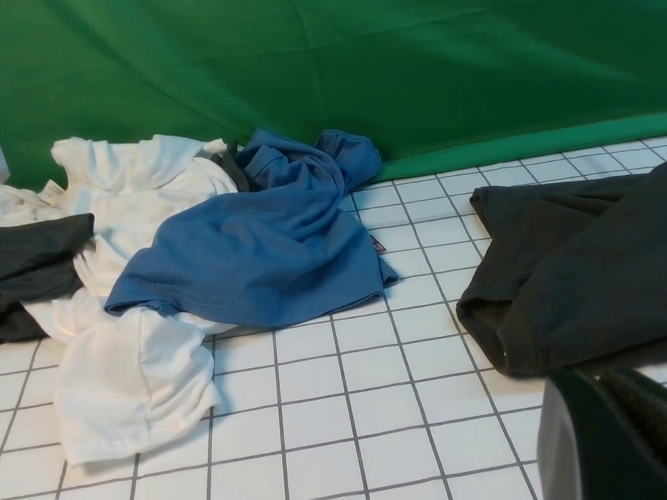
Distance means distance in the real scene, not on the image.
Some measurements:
point (588, 150) distance from point (236, 372) ... 18.6 inches.
point (636, 418) vs point (469, 247) farther ... Point (469, 247).
point (236, 372) distance from lens ... 19.2 inches.
camera distance difference point (588, 150) vs point (124, 279) ... 7.8 inches.
